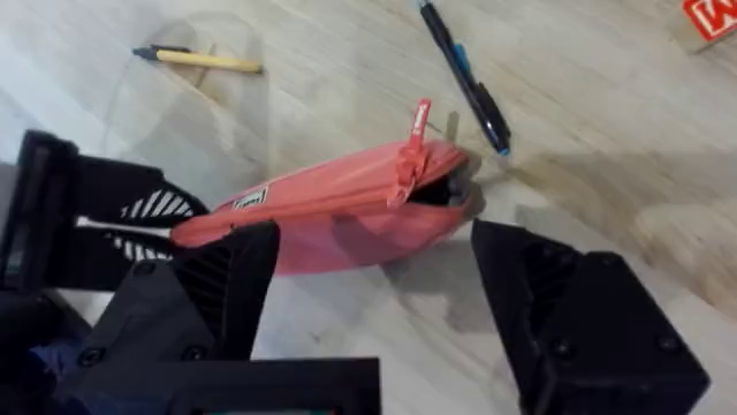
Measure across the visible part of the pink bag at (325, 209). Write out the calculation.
True size ≈ 7.9 cm
Edges: (305, 169), (355, 266)
Size in the image = sqrt((355 - 305)^2 + (266 - 169)^2) = 109 px
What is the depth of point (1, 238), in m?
0.244
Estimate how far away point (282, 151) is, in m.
0.381
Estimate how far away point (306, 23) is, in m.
0.368
